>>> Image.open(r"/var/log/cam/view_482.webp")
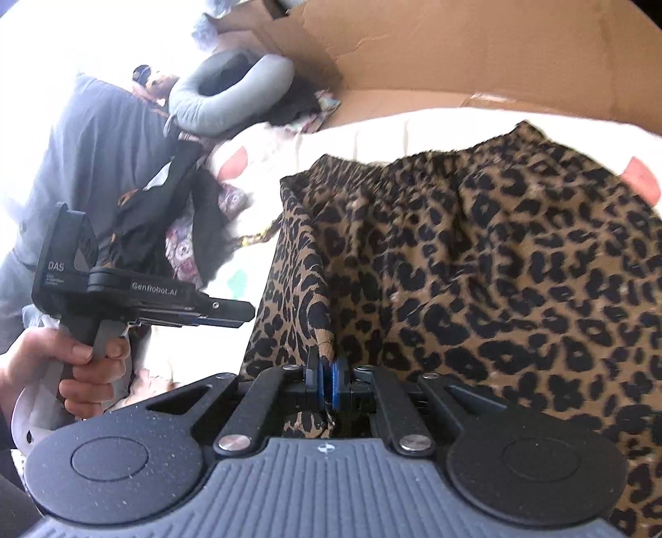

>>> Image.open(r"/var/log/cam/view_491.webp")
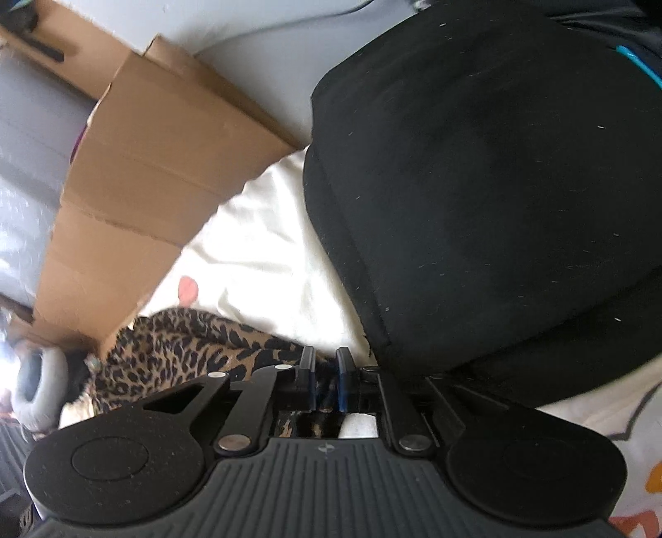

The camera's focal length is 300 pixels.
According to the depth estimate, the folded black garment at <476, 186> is 0.123 m from the camera.
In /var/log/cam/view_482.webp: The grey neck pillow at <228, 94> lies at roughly 0.488 m from the camera.
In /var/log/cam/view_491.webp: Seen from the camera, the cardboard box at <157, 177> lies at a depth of 0.296 m.
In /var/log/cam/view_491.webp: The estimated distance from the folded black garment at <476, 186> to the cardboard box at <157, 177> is 0.320 m.
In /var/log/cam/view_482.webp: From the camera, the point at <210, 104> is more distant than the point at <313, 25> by 0.073 m.
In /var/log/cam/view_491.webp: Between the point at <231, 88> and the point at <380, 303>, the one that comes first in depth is the point at <380, 303>.
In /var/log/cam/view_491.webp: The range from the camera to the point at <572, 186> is 0.094 m.
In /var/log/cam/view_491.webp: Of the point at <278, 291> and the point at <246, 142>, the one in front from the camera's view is the point at <278, 291>.
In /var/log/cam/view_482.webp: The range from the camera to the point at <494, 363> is 0.178 m.
